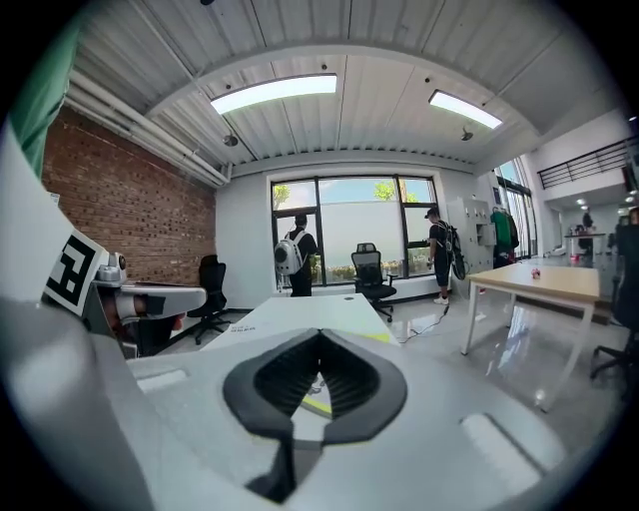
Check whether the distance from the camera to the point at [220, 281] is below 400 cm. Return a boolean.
True
